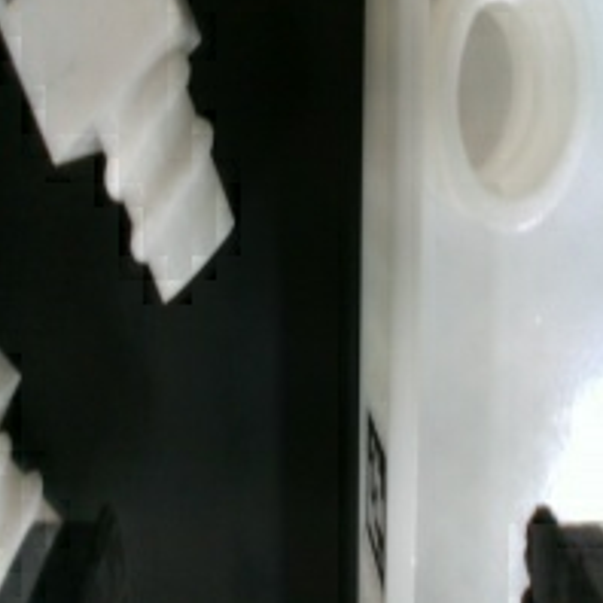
Give the depth of the spot at column 571, row 190 relative to the camera. Measure in metres. Reply in plain English. -> Around 0.130 m.
Quick one: depth of the leg @ column 138, row 132, in metres? Reply in plain English. -> Its depth is about 0.099 m.
Seen from the camera, which is farther off, the spot at column 312, row 366 or the spot at column 449, row 169? Reply in plain English. -> It would be the spot at column 312, row 366.
What depth does the camera see the spot at column 507, row 86 at, in metres? Reply in plain English. -> 0.124 m.
How far would I have to move to get from the leg @ column 138, row 132 to the spot at column 208, row 525 in a straight line, in metres? Reply in plain English. -> Around 0.067 m, point to point.
How far does the spot at column 312, row 366 sit from the spot at column 382, row 4, in metres? Reply in plain English. -> Straight line: 0.056 m.
